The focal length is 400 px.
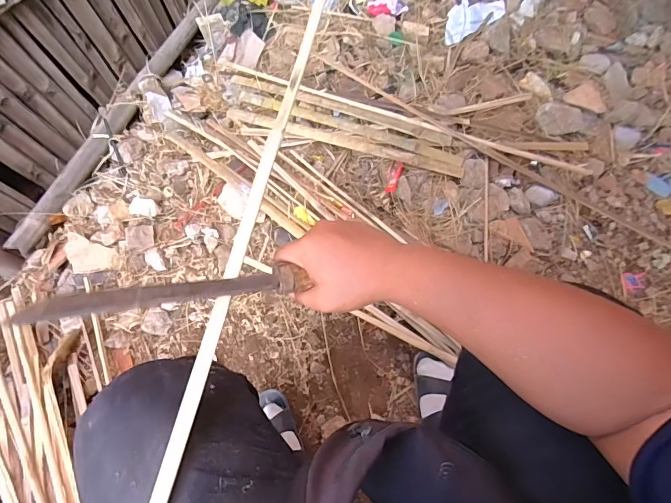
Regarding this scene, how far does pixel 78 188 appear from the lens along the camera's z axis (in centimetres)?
85.5

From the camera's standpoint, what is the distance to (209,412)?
38.9cm

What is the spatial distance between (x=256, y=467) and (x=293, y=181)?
0.60m

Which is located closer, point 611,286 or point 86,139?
point 611,286

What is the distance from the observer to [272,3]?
1.09 m

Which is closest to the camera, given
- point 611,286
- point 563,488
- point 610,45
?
point 563,488

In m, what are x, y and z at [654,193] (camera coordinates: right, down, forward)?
(0.685, -0.126, 0.861)

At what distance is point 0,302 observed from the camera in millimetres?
755

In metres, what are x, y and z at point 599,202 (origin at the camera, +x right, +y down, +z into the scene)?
(0.572, -0.107, 0.868)

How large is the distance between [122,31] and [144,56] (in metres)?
0.08

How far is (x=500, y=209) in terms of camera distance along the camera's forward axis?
2.791ft

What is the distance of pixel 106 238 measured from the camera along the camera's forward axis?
2.697 ft

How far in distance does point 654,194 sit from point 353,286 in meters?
0.85

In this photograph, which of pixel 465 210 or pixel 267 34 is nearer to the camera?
pixel 465 210

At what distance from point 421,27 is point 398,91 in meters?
0.20

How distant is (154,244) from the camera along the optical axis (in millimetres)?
834

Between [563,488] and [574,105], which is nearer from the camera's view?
[563,488]

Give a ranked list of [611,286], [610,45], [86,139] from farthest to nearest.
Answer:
[610,45] → [86,139] → [611,286]

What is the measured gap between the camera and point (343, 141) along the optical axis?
909 mm

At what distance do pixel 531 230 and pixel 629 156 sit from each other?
0.32 m

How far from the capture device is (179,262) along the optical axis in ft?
2.79

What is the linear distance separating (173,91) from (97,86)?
6.92 inches

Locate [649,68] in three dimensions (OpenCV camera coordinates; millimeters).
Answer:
(753, -439, 959)
